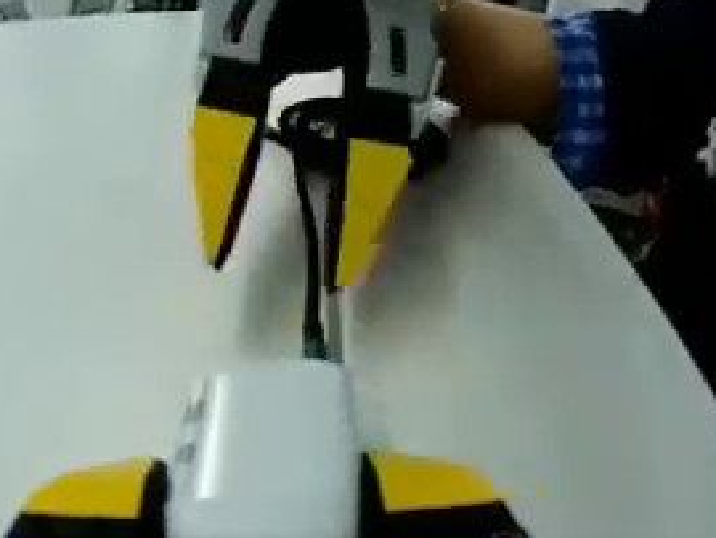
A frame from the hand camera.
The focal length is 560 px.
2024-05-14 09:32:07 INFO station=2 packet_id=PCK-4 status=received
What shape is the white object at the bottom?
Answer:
It is a rounded, box-like block.
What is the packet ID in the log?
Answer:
PCK-4
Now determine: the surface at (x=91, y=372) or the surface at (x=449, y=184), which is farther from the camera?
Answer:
The surface at (x=449, y=184)
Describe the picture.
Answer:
A gripper with yellow-tipped jaws holds a white block-like object at the bottom, while another yellow-tipped gripper is near a dark cable above a white table, with a person's arm at the right.
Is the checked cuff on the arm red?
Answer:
No, it's blue.
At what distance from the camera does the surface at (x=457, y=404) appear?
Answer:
Approx. 16.2 cm
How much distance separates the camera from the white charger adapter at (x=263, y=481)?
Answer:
Approx. 9.0 cm
